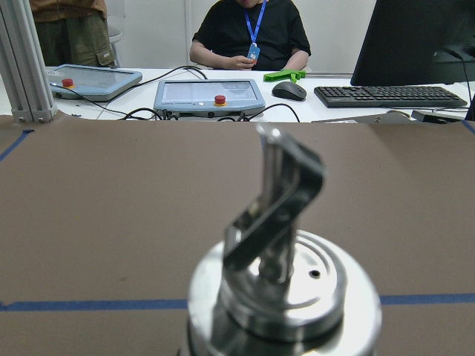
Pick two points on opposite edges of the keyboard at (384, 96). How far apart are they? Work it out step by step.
True size ~ 44.6 cm
Edges: (318, 96), (458, 96)
Size in the image = 458 - 318 = 140 px
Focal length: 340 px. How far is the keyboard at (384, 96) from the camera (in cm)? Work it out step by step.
Depth = focal length * true size / size in the image = 340 * 44.6 / 140 = 108.3 cm
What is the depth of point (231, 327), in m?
0.157
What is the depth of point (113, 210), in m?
0.417
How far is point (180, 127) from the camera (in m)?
0.620
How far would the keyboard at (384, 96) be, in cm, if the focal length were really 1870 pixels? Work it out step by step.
Depth = focal length * true size / size in the image = 1870 * 44.6 / 140 = 595.7 cm
